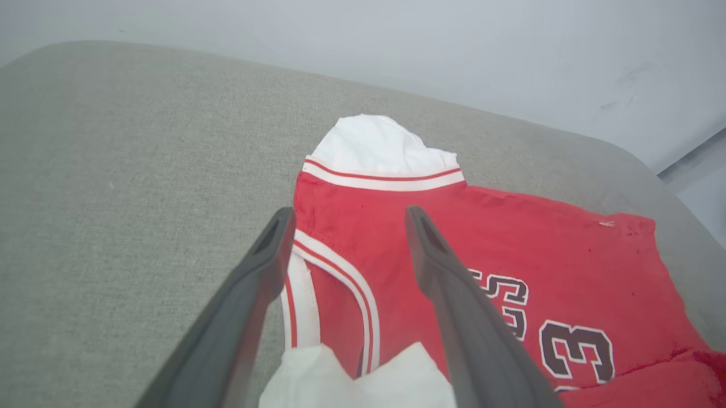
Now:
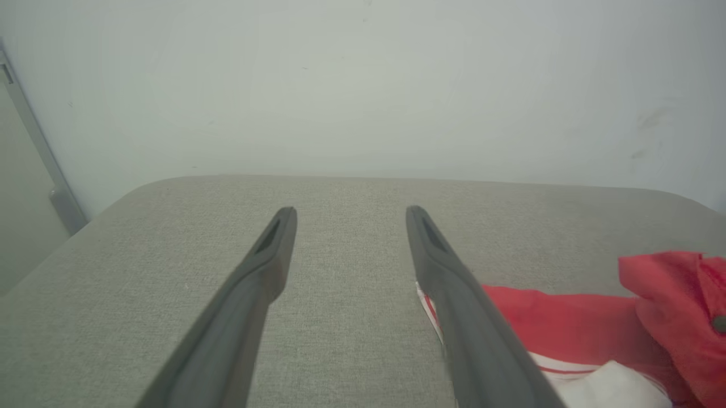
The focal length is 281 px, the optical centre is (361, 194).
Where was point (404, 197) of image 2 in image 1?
[383, 109]
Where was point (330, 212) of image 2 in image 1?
[297, 115]
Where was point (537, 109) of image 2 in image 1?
[535, 35]
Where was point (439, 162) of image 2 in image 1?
[420, 76]
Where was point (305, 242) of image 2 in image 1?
[266, 147]
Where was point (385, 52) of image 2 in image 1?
out of view
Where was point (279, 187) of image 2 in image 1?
[233, 73]
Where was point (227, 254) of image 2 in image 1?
[165, 150]
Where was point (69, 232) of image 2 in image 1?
out of view
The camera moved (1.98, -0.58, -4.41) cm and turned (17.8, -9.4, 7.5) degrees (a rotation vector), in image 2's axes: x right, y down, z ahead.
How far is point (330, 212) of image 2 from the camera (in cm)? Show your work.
Same point in image 1: (297, 115)
Lens distortion: small
Corrected for the turn = (297, 115) rotated by (-17.8, 9.4, -7.5) degrees = (342, 211)
Disparity in x = 342 - 330 = 12 px
Pixels from centre = 342 - 361 = -19 px
Depth = (focal length × move right - pixels from centre × move ahead) / disparity = (281 × 1.98 - (-19) × (-4.41)) / 12 = (556.38 - 83.79) / 12 = 472.59 / 12 = 39.4 cm
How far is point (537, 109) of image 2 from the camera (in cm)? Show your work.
Same point in image 1: (535, 35)
Lens distortion: small
Corrected for the turn = (535, 35) rotated by (-17.8, 9.4, -7.5) degrees = (560, 102)
Disparity in x = 560 - 537 = 23 px
Pixels from centre = 560 - 361 = 199 px
Depth = (focal length × move right - pixels from centre × move ahead) / disparity = (281 × 1.98 - 199 × (-4.41)) / 23 = (556.38 - (-877.59)) / 23 = 1433.97 / 23 = 62.3 cm
